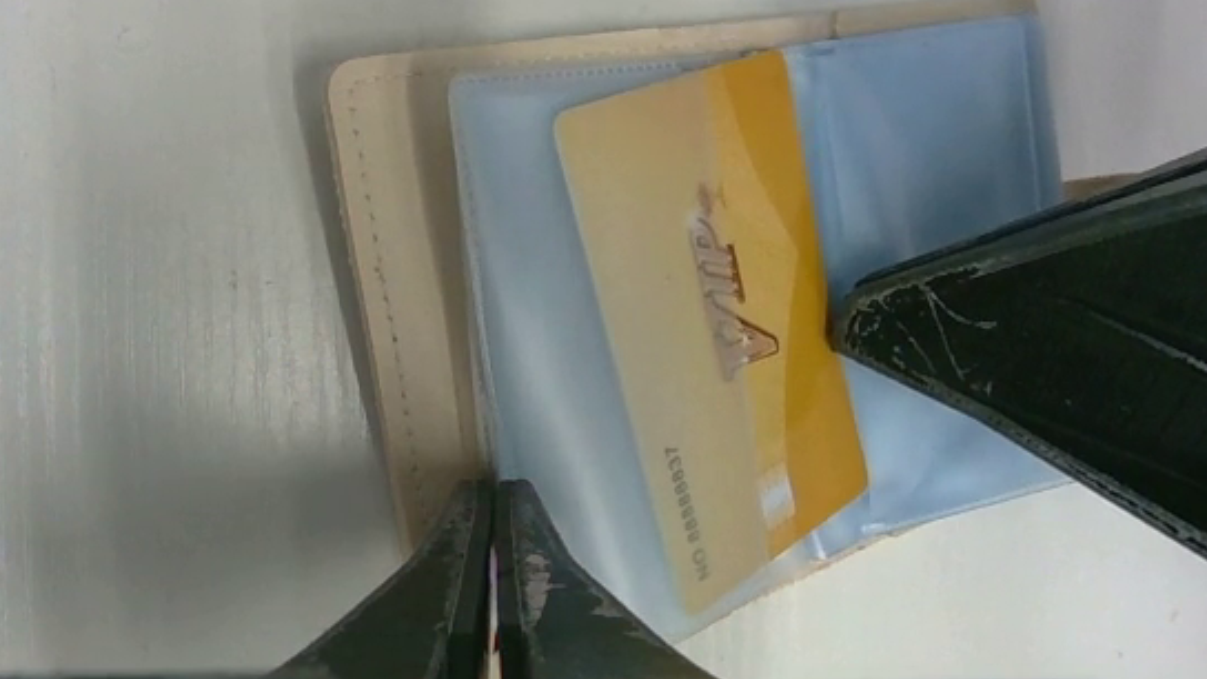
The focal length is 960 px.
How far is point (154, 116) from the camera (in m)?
0.125
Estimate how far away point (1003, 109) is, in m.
0.190
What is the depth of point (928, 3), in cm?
18.6
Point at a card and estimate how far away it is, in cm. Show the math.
Location: (682, 151)
Edges: (665, 83), (787, 549)
Size in the image = √((787 − 665)² + (549 − 83)²) = 482 px
Actual size ≈ 8.4 cm
Distance = focal length × actual size / size in the image = 960 × 8.4 / 482 = 16.7 cm
